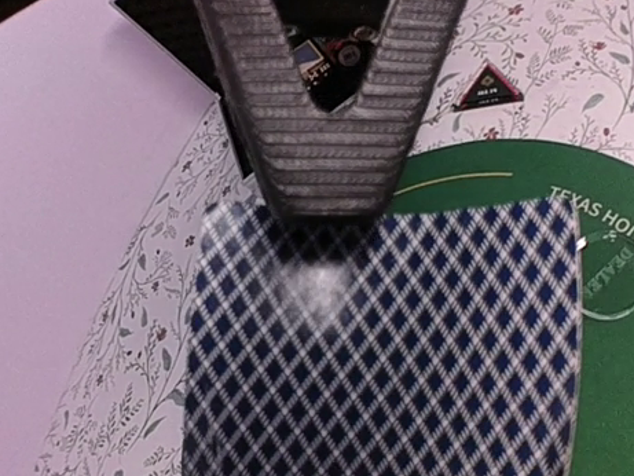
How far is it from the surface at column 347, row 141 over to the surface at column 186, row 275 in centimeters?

48.1 cm

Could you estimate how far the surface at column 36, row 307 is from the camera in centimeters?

53.9 cm

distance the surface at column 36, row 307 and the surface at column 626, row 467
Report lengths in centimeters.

64.2 cm

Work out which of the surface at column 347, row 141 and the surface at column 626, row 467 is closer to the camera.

the surface at column 347, row 141

